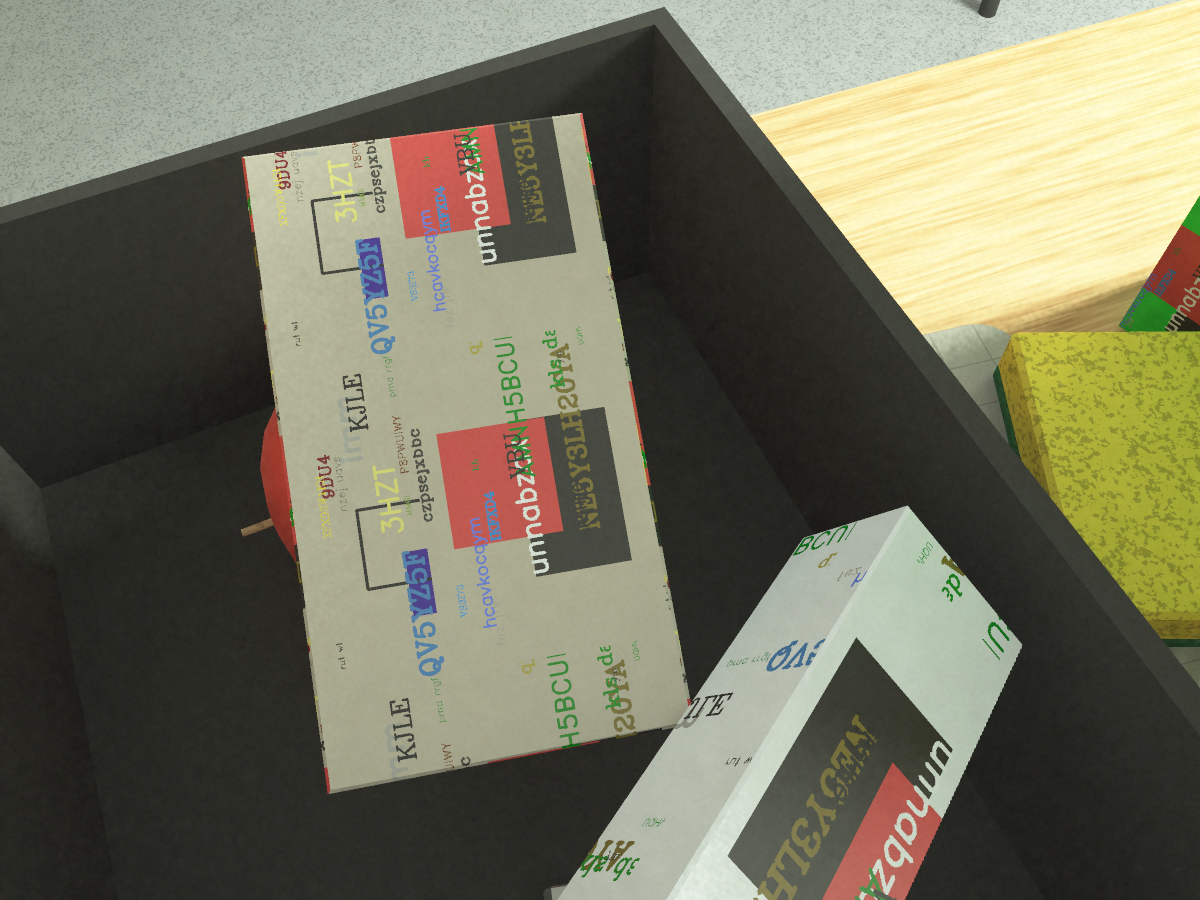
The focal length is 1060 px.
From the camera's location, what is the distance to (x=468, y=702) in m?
0.22

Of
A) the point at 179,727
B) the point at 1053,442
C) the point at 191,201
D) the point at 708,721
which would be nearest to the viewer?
the point at 708,721

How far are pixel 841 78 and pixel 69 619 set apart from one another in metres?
1.52

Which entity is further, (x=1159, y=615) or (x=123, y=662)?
(x=123, y=662)

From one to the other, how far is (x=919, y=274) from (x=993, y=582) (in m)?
0.21

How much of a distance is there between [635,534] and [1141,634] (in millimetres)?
110

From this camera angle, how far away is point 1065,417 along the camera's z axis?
36.8 centimetres

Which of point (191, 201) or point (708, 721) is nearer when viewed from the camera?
point (708, 721)

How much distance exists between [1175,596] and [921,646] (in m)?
0.16

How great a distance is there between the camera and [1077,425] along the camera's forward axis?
0.37 meters

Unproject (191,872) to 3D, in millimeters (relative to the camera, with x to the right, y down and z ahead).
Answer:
(-122, 126, 315)

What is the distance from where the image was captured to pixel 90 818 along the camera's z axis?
0.31m

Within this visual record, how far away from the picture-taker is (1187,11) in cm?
53.0

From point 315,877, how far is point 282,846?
0.01 metres

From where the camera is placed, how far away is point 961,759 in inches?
8.51

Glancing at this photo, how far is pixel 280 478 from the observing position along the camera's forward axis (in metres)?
0.31

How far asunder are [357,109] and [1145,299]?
29.9cm

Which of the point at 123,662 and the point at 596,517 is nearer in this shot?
the point at 596,517

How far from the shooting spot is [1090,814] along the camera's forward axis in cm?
26.5

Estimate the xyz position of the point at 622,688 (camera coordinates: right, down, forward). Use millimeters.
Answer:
(5, 51, 227)

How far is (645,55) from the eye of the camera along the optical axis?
34.7 cm

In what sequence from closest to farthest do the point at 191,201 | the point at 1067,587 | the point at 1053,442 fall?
the point at 1067,587, the point at 191,201, the point at 1053,442

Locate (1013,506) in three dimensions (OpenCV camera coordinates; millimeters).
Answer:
(96, 13, 247)
